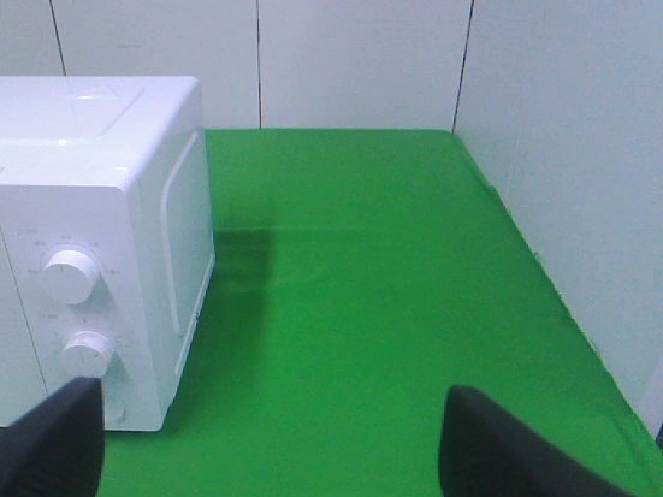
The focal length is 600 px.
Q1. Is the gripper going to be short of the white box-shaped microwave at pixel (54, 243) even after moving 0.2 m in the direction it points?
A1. Yes.

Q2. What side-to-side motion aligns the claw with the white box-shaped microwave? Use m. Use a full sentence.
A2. The horizontal offset in the image from the tool tip to the white box-shaped microwave is 0.154 m left.

